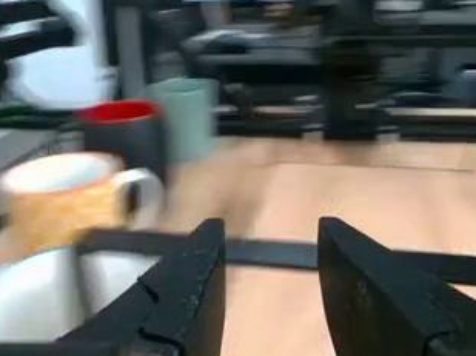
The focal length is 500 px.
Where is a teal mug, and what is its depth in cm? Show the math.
Location: (184, 96)
Opposite edges: (183, 77), (183, 161)
Span in the image = 161 - 77 = 84 px
Physical span ≈ 12.0 cm
Distance = focal length * physical span / span in the image = 500 * 12.0 / 84 = 71.4 cm
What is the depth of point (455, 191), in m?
0.474
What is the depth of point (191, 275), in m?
0.076
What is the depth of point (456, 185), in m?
0.490
